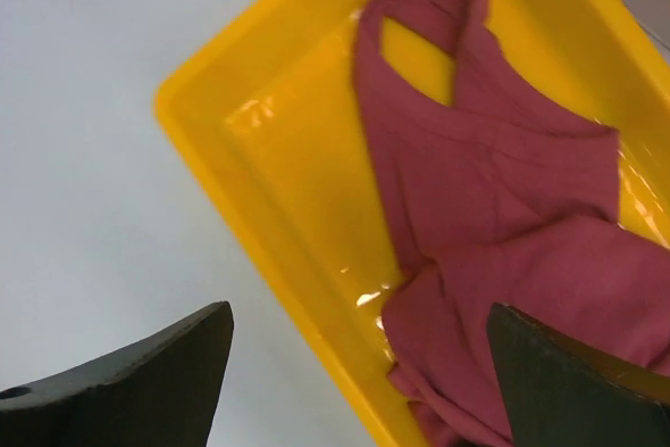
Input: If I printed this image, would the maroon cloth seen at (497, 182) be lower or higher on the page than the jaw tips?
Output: higher
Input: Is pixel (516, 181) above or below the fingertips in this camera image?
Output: above
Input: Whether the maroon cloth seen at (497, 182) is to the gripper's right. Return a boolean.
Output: true
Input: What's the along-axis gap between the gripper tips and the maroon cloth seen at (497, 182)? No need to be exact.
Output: ~14 cm
